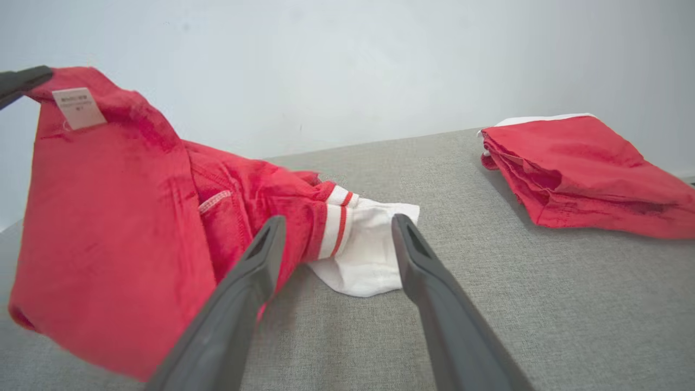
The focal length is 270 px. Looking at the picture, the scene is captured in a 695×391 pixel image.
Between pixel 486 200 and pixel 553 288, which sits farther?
pixel 486 200

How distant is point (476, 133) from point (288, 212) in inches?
14.72

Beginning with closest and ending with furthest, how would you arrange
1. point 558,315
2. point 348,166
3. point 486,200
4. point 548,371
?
point 548,371 → point 558,315 → point 486,200 → point 348,166

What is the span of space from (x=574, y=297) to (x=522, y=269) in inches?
1.40

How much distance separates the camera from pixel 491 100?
0.580 metres

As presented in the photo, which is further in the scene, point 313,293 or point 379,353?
point 313,293

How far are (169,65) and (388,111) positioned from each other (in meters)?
0.489

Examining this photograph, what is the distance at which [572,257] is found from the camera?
197 mm

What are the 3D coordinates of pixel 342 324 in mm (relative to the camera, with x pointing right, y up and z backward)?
(-4, -77, -184)

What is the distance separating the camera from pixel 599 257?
0.632 feet

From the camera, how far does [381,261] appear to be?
0.661 ft

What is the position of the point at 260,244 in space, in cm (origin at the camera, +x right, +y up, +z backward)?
(-3.2, -1.1, -9.4)

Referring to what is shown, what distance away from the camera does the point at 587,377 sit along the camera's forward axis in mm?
139

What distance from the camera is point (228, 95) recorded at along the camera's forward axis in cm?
58.8

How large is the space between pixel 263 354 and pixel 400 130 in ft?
1.841

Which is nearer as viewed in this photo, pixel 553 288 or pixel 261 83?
pixel 553 288

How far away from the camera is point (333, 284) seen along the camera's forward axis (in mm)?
207

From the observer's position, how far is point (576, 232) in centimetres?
21.3

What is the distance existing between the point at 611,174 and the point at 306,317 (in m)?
0.266

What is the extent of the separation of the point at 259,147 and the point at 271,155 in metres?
0.035

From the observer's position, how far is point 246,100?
59.2 cm

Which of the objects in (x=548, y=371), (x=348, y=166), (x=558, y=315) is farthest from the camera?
(x=348, y=166)

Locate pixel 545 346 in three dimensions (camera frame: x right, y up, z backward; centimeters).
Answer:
(11.9, -8.0, -15.4)
